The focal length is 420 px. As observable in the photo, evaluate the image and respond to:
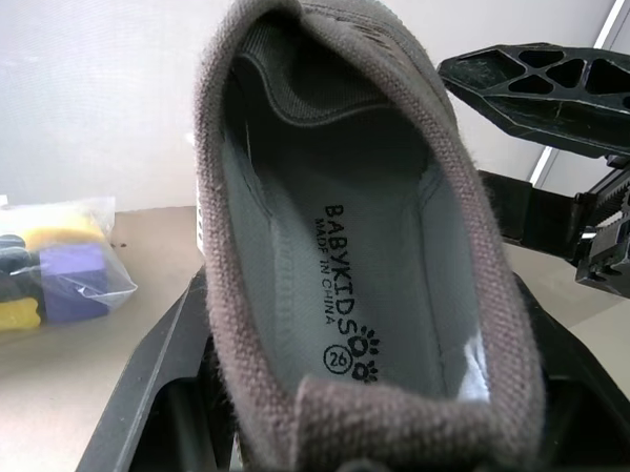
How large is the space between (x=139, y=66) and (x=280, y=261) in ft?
1.366

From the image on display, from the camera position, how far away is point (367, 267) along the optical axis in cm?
10.9

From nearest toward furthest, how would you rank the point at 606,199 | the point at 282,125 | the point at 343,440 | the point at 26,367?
the point at 343,440
the point at 282,125
the point at 606,199
the point at 26,367

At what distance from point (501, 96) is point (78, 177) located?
0.497 metres

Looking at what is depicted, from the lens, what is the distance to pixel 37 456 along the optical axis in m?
0.257

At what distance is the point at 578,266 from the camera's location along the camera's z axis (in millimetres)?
177

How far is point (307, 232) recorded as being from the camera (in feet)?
0.368

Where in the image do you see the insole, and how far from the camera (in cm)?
[342,295], 10.6 cm

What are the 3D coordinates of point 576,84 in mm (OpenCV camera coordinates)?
(67, -39, 105)

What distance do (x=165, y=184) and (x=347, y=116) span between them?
0.490 metres

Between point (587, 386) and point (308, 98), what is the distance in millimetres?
78

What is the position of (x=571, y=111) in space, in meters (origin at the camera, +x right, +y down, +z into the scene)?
(0.064, -0.031, 0.104)

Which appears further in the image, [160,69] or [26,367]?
[160,69]

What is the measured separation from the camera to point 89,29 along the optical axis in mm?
390

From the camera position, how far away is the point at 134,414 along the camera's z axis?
0.196 ft

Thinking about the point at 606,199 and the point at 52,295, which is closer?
the point at 606,199

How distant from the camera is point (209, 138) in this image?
0.063 m

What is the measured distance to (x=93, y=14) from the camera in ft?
1.249
